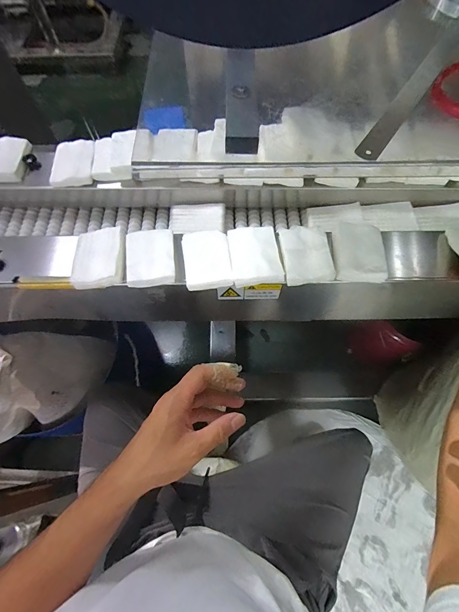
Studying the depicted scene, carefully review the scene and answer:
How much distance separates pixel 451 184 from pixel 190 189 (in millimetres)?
484

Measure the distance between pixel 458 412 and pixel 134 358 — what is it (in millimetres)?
874

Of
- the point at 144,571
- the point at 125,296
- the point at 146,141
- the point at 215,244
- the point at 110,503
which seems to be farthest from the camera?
the point at 125,296

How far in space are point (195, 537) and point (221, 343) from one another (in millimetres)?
809

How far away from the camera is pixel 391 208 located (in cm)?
57.0

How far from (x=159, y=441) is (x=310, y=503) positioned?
44.3 centimetres

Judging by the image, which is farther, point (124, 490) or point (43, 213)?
point (43, 213)

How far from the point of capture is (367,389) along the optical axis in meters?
1.155

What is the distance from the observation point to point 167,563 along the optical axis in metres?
0.355

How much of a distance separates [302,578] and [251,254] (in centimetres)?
50.1

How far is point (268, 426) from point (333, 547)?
2.310 ft

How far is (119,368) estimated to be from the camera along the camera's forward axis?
92.8 centimetres

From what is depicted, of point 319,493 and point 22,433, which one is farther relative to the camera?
point 22,433

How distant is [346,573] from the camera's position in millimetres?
1018

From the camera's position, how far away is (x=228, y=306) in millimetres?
1466

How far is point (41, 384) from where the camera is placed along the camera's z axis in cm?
73.4

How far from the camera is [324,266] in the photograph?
17.53 inches

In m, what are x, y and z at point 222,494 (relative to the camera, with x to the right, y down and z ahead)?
(-0.014, 0.366, 0.577)

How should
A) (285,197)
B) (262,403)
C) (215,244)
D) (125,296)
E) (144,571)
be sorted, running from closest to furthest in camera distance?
(144,571), (215,244), (285,197), (125,296), (262,403)

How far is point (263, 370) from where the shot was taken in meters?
1.374

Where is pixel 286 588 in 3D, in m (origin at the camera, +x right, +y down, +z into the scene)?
(0.085, 0.416, 0.439)

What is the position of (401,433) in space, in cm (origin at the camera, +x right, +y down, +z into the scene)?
(53.6, 39.8, 92.7)
